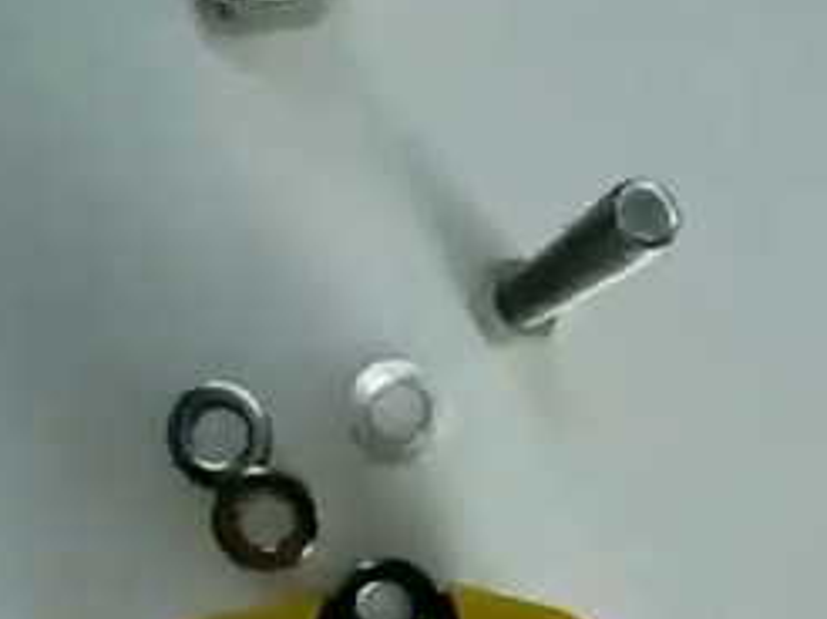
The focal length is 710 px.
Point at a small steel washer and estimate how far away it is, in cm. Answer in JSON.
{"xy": [216, 398], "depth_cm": 13.0}
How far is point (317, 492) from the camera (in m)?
0.127
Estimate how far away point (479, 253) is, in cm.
13.7
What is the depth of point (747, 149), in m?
0.145
